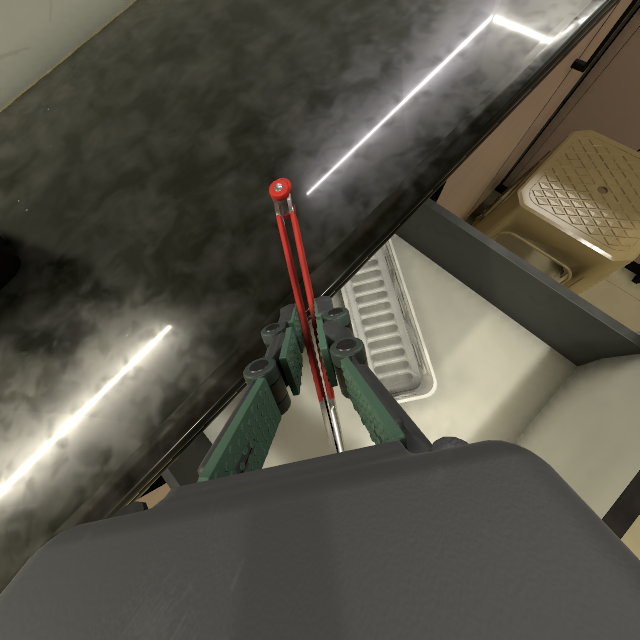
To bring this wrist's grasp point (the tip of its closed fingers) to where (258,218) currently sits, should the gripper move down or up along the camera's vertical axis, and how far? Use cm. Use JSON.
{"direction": "up", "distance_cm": 12.3}

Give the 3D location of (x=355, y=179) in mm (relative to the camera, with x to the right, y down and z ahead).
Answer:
(41, -162, 283)

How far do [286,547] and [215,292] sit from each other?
27.0 centimetres

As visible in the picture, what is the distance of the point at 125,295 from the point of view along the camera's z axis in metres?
0.286

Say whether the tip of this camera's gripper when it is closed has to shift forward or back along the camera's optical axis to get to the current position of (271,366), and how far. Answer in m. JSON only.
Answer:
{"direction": "back", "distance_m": 0.059}

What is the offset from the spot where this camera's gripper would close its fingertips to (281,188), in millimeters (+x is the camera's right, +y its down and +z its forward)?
(-23, -107, 21)

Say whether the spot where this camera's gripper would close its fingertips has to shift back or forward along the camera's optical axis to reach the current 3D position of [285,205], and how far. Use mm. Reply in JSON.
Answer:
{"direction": "forward", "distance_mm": 32}

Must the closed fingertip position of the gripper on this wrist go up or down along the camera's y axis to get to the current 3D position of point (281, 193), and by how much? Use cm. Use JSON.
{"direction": "up", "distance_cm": 10.2}

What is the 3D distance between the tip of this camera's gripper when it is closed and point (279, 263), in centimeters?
12.6

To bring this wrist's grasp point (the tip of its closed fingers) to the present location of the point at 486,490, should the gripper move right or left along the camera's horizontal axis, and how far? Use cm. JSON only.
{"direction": "right", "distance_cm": 3.1}

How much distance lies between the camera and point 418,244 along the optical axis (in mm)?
443

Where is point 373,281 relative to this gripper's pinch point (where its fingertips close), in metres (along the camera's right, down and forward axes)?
(0.104, -0.074, 0.272)

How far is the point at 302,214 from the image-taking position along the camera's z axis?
0.281m

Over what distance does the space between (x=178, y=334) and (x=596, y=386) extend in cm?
52.3

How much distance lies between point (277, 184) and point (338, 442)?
0.634 ft

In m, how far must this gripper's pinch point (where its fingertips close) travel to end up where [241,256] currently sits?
0.155

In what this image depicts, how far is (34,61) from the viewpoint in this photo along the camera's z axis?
1.269 ft

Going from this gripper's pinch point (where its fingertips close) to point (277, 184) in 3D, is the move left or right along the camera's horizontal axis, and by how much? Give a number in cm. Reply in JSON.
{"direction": "left", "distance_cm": 2.6}

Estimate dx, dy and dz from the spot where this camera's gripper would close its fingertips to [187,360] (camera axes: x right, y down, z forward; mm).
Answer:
(-132, 38, 88)

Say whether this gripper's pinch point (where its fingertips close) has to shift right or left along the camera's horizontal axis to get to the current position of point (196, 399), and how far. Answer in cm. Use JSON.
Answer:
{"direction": "left", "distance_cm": 11.7}
